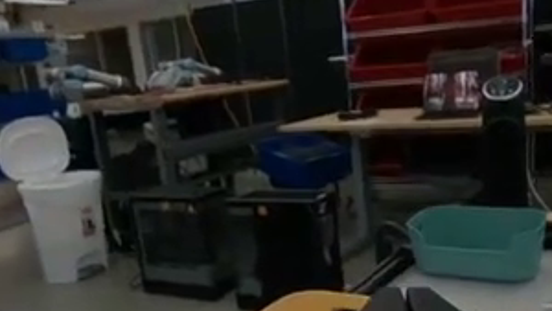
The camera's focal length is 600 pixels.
Does the camera see the spot at pixel <527, 11> from a shorter distance than the spot at pixel <521, 149>? -> No.
600 centimetres — is the spot at pixel <34, 253> closer than that to the camera? -> Yes.
depth from camera for the spot at pixel <278, 197> -> Somewhere near 273 centimetres.
Between the spot at pixel <527, 11> and the spot at pixel <521, 149>, how far is it? -> They're about 213 centimetres apart.
How far off is the spot at pixel <545, 269> from whoever took this picture? -> The camera is 64 centimetres from the spot at pixel <545, 269>.
Find the distance between the spot at pixel <57, 148> and the camera. -> Around 381 centimetres.
Now find how far the spot at pixel <517, 98> is from the spot at pixel <57, 148>. -> Just about 294 centimetres.
